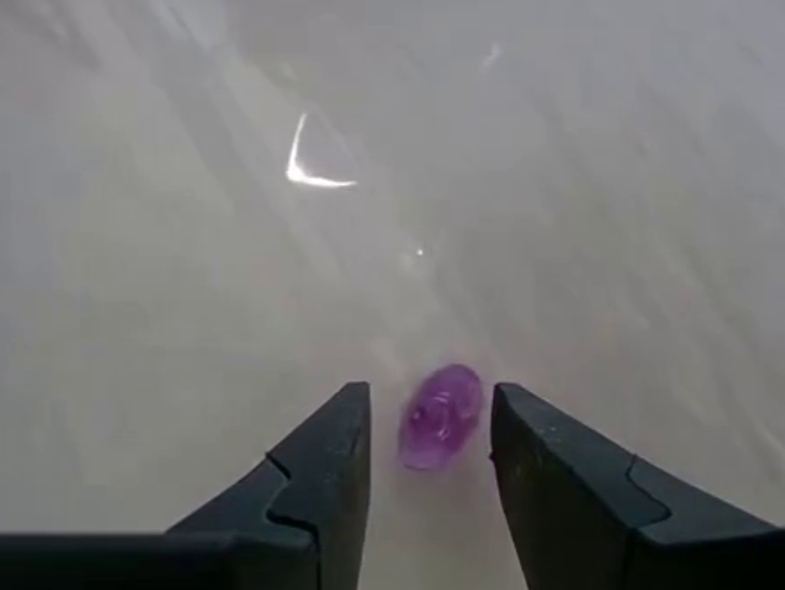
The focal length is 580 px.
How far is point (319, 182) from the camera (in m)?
0.14
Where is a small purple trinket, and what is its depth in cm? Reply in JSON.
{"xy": [442, 410], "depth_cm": 12.5}
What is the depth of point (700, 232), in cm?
11.4
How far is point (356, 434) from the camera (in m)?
0.08
